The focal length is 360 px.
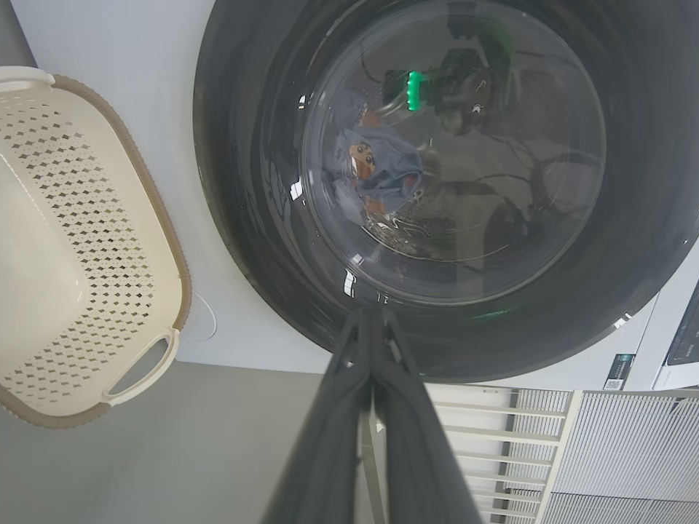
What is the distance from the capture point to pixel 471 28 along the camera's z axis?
27.3cm

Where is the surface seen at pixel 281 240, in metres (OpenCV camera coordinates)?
(-0.067, -0.022, 0.362)

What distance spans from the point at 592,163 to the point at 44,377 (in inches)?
21.73

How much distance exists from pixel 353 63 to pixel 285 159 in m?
0.105

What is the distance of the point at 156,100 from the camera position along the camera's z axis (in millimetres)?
356

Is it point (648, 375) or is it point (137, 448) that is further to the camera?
point (137, 448)

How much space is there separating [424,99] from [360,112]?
0.200ft

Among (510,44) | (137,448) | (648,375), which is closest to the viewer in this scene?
(510,44)

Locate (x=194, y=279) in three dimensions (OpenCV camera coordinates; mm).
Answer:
(-197, 23, 472)

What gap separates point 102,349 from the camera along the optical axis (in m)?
0.401

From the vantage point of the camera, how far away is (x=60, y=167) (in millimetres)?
383

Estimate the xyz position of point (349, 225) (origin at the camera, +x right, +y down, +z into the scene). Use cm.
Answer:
(0.1, -3.9, 38.8)

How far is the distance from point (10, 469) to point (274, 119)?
43.3 centimetres

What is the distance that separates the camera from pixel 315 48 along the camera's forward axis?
28.3 centimetres

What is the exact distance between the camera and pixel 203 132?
1.057ft

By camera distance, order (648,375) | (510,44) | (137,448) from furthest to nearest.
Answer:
(137,448) > (648,375) > (510,44)

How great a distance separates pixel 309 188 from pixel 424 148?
121 millimetres

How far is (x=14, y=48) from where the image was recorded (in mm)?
364

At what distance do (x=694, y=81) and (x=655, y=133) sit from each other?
41 mm

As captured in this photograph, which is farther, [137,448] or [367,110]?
[137,448]

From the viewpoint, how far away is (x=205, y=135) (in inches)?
12.71

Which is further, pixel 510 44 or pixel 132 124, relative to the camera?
pixel 132 124

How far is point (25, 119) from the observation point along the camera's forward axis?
33.3 centimetres
